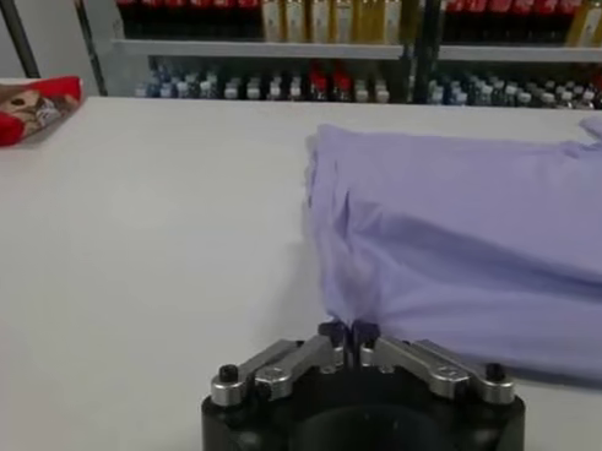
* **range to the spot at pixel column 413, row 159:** 41.6 cm
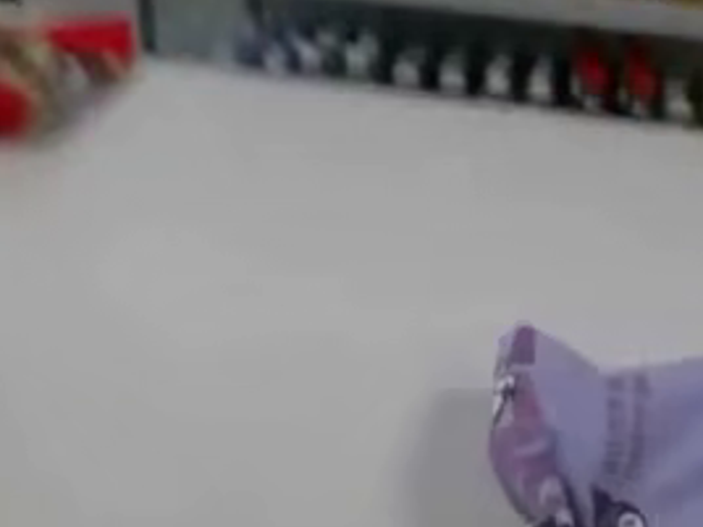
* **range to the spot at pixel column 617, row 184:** 48.8 cm
